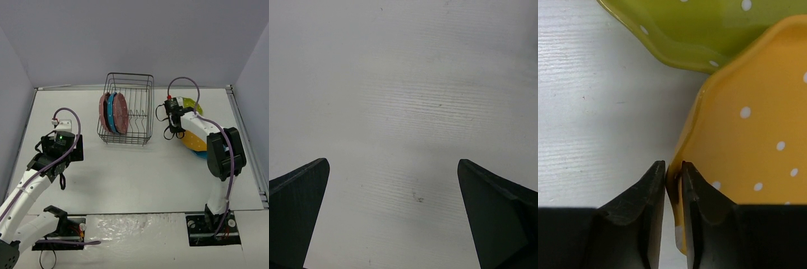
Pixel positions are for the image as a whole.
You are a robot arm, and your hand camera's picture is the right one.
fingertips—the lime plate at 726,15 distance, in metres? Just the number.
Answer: 0.10
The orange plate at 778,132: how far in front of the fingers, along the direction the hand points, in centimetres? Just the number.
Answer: 3
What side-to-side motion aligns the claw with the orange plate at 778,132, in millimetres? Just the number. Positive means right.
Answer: 70
